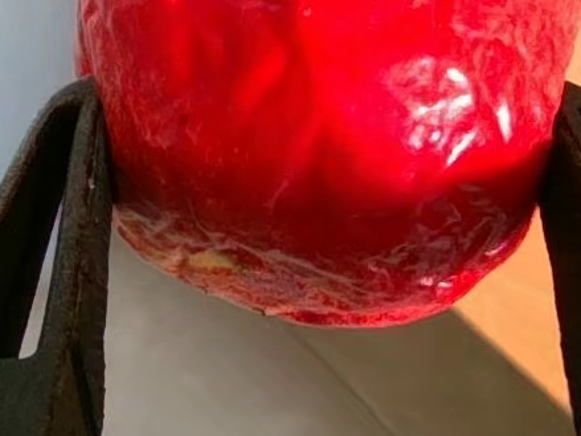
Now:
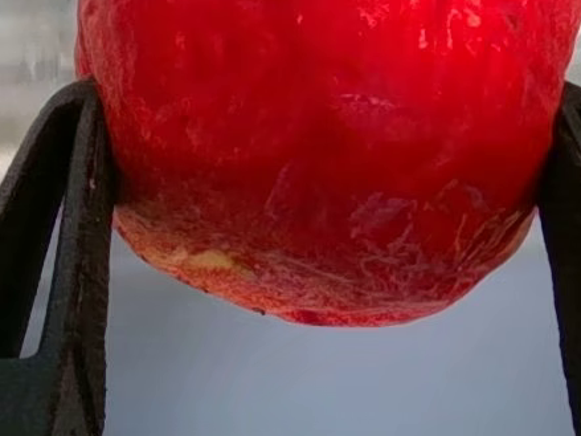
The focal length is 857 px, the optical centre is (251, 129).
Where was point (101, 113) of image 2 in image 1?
on the gripper
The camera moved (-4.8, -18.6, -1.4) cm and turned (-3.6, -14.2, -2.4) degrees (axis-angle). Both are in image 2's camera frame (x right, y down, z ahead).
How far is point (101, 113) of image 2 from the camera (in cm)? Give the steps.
Match in image 1: it moves with the camera, so can't triangulate
Estimated depth ≈ 11.8 cm
